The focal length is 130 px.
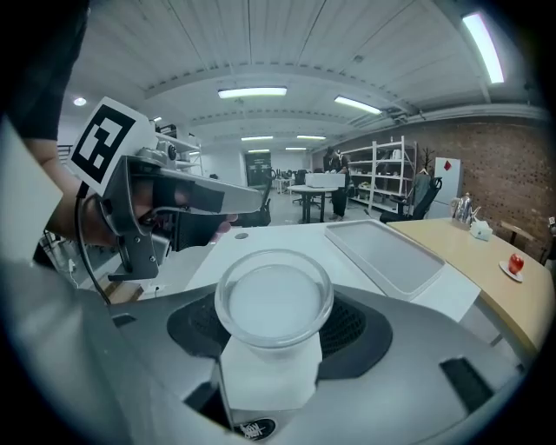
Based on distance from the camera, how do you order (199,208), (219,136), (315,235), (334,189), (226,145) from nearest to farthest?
1. (199,208)
2. (315,235)
3. (334,189)
4. (219,136)
5. (226,145)

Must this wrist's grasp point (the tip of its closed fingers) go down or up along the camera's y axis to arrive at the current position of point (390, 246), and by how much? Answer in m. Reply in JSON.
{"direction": "down", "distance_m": 0.038}

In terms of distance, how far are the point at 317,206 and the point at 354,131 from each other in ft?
11.690

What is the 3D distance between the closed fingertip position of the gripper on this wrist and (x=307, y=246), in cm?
35.6

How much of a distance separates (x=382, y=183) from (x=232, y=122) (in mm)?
5002

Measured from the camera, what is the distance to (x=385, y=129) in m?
2.810

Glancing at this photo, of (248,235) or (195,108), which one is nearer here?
(248,235)

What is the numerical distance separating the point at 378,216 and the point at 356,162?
2.114m

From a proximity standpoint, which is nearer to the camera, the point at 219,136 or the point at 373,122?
the point at 373,122

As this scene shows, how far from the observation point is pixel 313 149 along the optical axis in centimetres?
543.0

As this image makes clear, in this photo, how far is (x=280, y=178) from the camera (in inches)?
231.62

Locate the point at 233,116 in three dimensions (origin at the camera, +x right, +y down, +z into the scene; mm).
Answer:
(-1265, -2907, 3063)

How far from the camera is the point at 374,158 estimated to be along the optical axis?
2.974 metres

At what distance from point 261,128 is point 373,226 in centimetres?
522.9

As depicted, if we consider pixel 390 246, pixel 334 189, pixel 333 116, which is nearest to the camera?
pixel 390 246

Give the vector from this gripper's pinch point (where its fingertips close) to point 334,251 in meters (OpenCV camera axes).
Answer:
(0.188, 0.049, 0.287)

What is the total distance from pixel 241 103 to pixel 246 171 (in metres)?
3.744

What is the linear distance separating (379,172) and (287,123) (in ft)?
11.079

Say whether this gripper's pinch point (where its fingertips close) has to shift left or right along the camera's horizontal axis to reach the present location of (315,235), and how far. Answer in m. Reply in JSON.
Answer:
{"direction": "right", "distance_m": 0.158}

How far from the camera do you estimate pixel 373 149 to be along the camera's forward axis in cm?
293.2

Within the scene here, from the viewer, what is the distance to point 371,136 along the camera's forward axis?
341.5 centimetres

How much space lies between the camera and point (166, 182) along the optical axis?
0.095m

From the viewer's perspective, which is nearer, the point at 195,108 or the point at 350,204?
the point at 195,108

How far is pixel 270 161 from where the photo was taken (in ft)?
18.741

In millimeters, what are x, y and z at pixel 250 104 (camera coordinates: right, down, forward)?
(-683, -2867, 2633)

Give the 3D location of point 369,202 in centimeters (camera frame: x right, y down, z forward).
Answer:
(267.5, -51.5, 338.4)

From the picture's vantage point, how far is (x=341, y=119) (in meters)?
3.349
